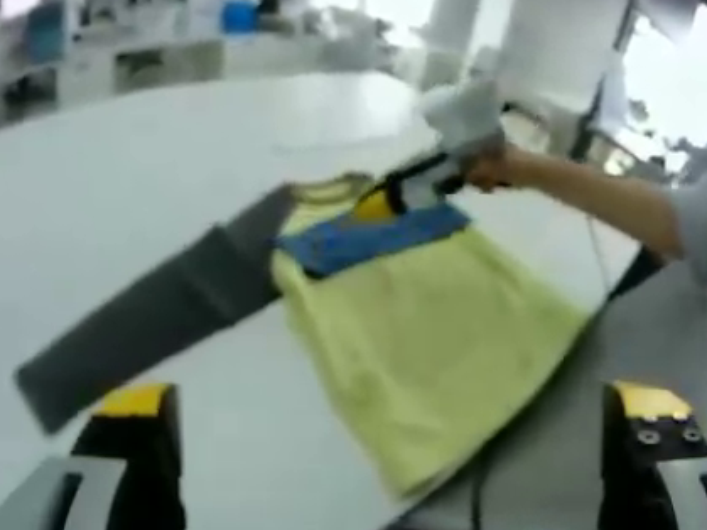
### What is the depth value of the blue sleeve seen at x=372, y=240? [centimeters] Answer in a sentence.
The distance from the camera to the blue sleeve seen at x=372, y=240 is 47.8 cm.

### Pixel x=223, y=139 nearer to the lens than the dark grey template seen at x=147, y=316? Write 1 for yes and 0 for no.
0

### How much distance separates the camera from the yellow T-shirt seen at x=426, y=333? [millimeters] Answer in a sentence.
The yellow T-shirt seen at x=426, y=333 lies at roughly 371 mm from the camera.

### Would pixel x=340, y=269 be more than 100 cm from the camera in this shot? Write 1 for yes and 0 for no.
0

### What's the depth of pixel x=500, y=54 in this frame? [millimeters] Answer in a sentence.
The camera sees pixel x=500, y=54 at a depth of 3449 mm.

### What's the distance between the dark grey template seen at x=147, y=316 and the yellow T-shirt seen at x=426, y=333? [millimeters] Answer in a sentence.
The segment joining the dark grey template seen at x=147, y=316 and the yellow T-shirt seen at x=426, y=333 has a length of 295 mm.

